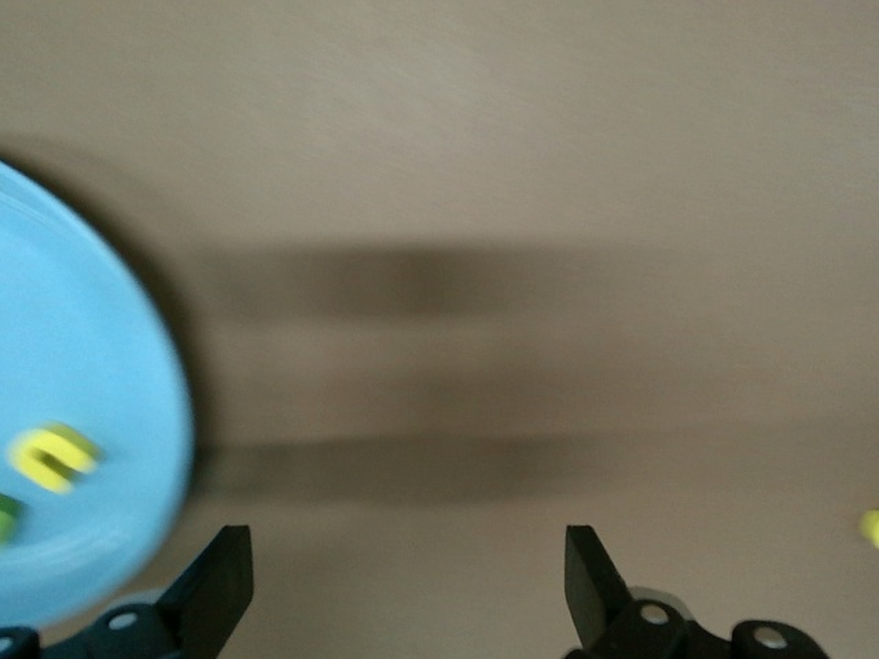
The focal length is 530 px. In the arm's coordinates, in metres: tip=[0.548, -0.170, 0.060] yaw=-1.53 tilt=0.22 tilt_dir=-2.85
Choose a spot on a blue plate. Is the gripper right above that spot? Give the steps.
Blue plate: at (89, 363)
Going straight down, the gripper lands at: (410, 433)
Offset right in the picture ≈ -0.123 m
Offset up in the picture ≈ 0.040 m
Picture right, in the arm's axes = (cos(yaw), sin(yaw)) = (cos(-1.53), sin(-1.53)) = (0.041, -0.999)
Picture up, in the arm's axes = (-sin(yaw), cos(yaw)) = (0.999, 0.041)
Move = offset right * picture right + offset up * picture up = -0.123 * (0.041, -0.999) + 0.040 * (0.999, 0.041) = (0.035, 0.125) m
New position = tip + move = (0.548, -0.170) + (0.035, 0.125) = (0.583, -0.045) m
Distance to move = sqrt(0.035^2 + 0.125^2) = 0.130 m
Lined up (within 0.02 m)? 0.130 >= 0.02, so no
